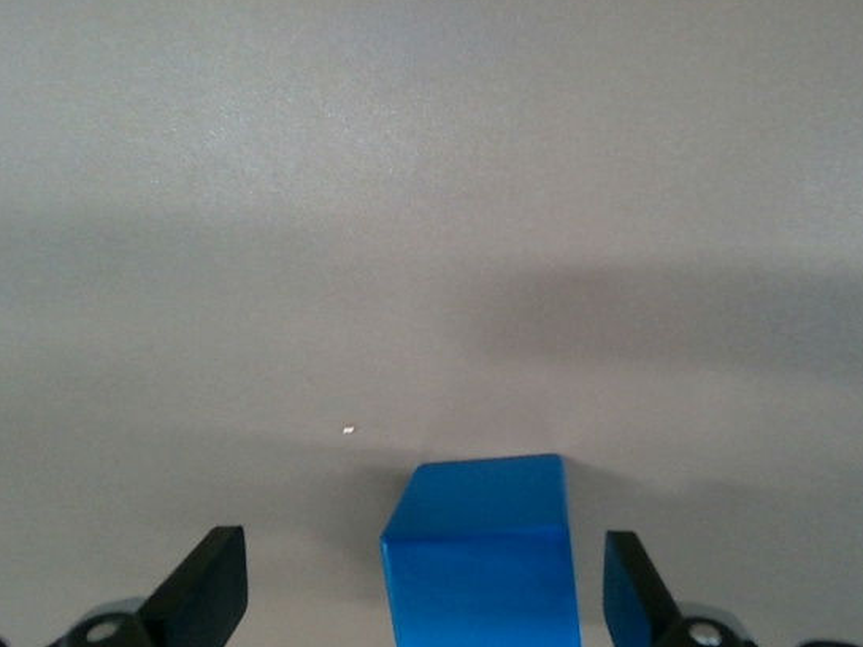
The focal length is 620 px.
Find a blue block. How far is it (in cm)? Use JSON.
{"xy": [481, 590], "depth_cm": 15.4}
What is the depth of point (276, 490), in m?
0.210
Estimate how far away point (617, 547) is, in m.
0.136
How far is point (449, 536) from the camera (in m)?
0.155
